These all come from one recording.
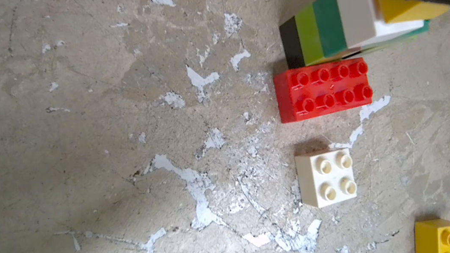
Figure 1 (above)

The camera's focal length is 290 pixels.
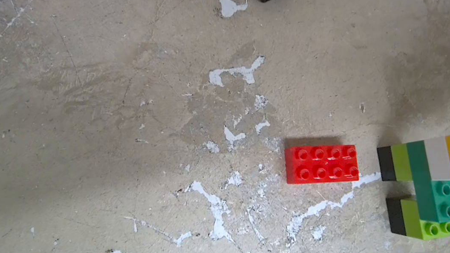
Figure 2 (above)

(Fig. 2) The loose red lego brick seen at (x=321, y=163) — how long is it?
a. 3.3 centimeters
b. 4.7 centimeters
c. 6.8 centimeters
c.
